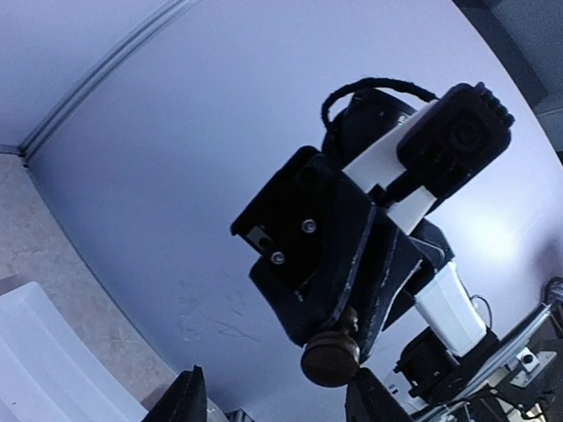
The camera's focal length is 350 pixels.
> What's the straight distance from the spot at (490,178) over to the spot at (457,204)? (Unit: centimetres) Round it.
10cm.
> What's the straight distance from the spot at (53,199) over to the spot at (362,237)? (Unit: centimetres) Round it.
73cm.
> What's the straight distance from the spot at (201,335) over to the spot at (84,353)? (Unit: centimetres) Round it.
30cm.
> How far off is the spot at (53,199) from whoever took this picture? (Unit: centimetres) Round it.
63cm.
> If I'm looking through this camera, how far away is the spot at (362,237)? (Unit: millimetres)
131mm.
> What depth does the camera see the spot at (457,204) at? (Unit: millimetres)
632mm.
